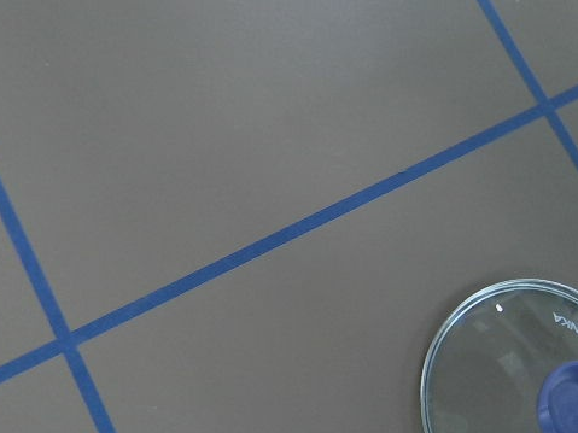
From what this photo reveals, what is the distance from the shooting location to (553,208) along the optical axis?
1.482 feet

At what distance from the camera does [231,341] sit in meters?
0.389

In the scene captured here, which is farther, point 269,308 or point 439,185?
point 439,185

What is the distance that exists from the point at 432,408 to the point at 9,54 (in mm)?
401

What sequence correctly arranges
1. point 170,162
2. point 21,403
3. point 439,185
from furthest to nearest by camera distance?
point 439,185 > point 170,162 > point 21,403

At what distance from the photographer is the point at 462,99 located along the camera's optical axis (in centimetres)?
45.9

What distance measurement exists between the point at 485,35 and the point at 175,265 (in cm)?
31.5

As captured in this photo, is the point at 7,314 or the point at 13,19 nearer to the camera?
the point at 7,314

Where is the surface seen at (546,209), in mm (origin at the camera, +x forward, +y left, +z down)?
(451, -200, -6)

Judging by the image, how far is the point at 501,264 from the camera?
435 mm

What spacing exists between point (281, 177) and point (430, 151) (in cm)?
12.0

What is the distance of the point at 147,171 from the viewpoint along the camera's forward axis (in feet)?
1.323

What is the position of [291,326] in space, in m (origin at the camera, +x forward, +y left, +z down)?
(0.398, -0.002, 0.078)

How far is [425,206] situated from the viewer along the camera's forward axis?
0.434m

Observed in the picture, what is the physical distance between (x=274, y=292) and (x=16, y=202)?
7.61 inches

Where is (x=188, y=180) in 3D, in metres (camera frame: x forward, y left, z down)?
(0.407, 0.073, -0.027)

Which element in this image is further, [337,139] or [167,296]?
[337,139]

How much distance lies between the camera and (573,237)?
0.450 m

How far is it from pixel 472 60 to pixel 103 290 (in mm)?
340

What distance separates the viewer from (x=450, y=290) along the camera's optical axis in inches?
16.70

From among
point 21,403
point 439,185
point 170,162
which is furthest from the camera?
point 439,185

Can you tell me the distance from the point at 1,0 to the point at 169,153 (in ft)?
0.568

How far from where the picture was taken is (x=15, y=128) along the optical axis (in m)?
0.393
